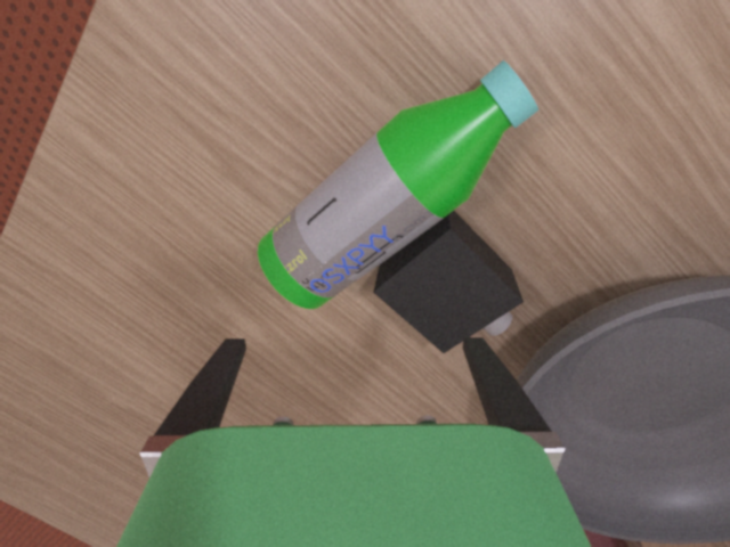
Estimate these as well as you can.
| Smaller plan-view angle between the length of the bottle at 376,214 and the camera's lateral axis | 42° |
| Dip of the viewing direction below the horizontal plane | 59° |
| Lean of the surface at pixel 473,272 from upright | 90° |
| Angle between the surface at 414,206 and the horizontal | 16° |
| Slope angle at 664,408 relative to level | 0° |
